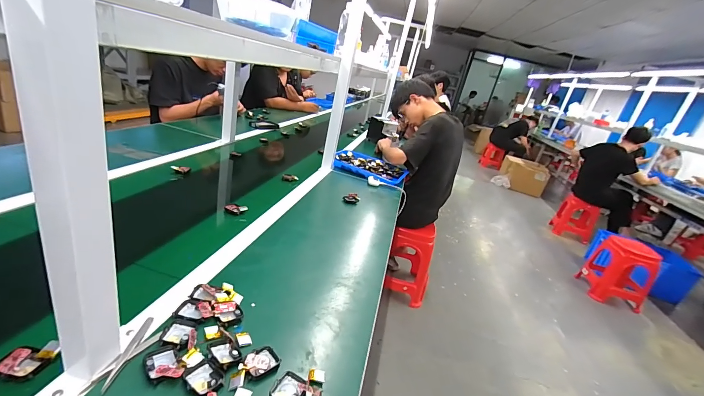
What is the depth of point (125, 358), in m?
0.411
